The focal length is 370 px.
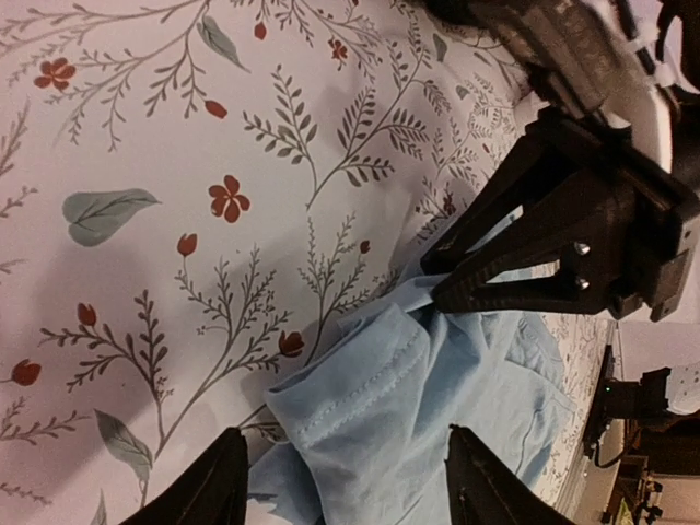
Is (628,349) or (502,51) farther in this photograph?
(628,349)

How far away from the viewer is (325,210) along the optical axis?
0.161 m

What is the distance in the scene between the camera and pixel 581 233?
0.387 feet

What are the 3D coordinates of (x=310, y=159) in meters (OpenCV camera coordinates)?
(-0.016, -0.043, 0.159)

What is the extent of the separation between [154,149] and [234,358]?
0.260 feet

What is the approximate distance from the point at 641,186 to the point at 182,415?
0.180 m

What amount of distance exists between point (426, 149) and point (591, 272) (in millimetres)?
124

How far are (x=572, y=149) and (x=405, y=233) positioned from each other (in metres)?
0.095

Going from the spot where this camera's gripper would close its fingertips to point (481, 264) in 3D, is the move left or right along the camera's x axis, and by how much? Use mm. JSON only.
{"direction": "right", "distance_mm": 53}

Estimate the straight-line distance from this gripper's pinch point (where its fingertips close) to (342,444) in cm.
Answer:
2.6

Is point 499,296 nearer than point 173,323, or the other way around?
point 173,323

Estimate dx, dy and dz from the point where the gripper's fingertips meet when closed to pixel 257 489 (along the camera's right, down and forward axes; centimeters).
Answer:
(-3.1, 2.9, 1.6)

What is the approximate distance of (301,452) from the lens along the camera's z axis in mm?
112

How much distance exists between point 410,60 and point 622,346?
0.767m

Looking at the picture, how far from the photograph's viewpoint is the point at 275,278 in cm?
14.1

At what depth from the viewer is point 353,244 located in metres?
0.170

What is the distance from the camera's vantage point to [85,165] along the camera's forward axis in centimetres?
9.8

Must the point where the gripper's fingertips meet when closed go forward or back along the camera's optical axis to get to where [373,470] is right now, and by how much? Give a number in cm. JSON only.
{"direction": "forward", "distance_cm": 2.6}

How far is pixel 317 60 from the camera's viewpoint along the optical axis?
0.167 metres

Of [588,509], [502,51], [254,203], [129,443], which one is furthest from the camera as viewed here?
[588,509]

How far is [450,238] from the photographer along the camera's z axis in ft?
0.502

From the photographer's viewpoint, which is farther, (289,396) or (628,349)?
(628,349)

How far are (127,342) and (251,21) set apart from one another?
144 mm

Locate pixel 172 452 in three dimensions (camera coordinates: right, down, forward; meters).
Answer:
(-0.059, 0.066, 0.106)

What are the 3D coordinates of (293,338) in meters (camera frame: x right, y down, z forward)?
(-0.021, 0.032, 0.143)

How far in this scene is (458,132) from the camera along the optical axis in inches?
9.71

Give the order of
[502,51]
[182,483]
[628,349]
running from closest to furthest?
[182,483] < [502,51] < [628,349]
